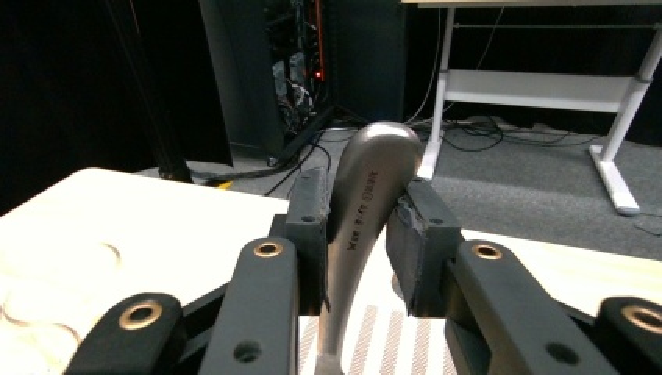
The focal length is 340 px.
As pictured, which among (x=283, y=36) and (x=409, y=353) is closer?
(x=409, y=353)

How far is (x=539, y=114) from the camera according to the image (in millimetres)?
1769

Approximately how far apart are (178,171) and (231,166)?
0.748 ft

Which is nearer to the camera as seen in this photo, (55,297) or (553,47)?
(55,297)

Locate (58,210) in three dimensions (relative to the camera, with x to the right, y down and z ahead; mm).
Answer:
(-371, 31, 459)

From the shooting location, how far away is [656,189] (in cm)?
134.4

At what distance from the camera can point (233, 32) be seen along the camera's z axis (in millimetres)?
1303

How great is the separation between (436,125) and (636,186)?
2.741ft

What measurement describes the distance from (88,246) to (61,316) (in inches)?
3.87

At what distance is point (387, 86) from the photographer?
4.967 feet

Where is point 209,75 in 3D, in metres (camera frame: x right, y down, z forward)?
(-0.450, -0.417, 1.264)

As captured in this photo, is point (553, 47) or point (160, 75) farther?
point (553, 47)

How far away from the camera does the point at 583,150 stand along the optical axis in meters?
1.61

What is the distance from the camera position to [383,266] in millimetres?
337

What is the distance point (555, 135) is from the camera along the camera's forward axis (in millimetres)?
1741

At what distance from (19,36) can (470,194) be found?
1.62 m

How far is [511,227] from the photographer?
4.083ft
